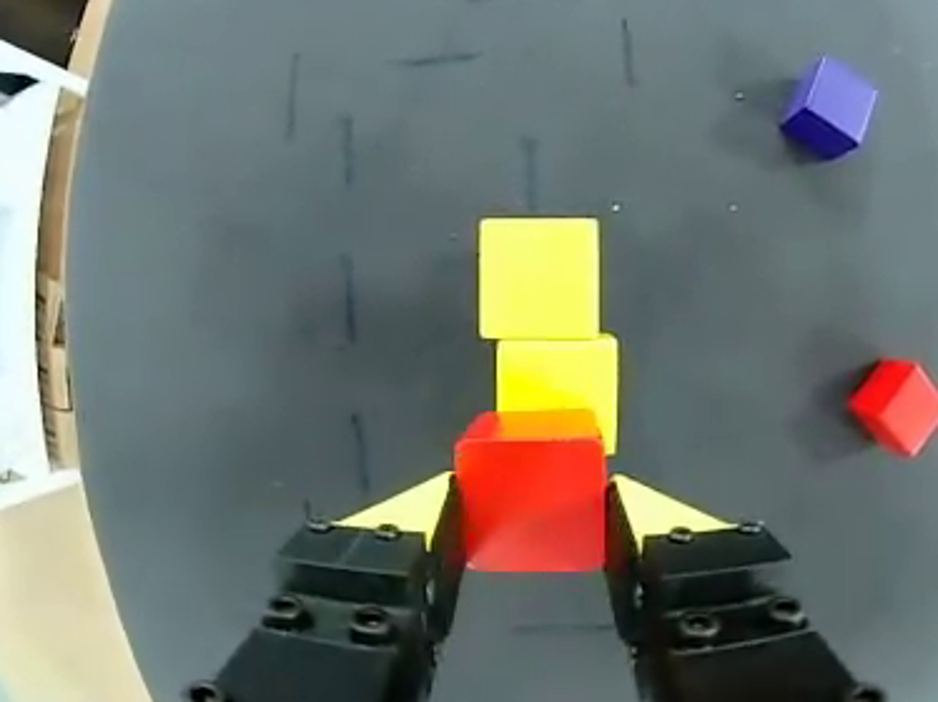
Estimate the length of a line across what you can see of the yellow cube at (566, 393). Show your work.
Physical size ≈ 3.0 cm
Endpoints: (497, 393), (618, 393)
Size in the image = 618 − 497 = 121 px
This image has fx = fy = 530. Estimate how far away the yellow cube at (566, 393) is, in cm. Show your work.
Distance from the camera = focal length × physical size / size in the image = 530 × 3.0 / 121 = 13.1 cm
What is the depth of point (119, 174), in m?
0.238
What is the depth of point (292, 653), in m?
0.055
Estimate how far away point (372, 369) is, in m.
0.222
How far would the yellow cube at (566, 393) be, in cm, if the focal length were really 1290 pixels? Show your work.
Distance from the camera = focal length × physical size / size in the image = 1290 × 3.0 / 121 = 32.0 cm
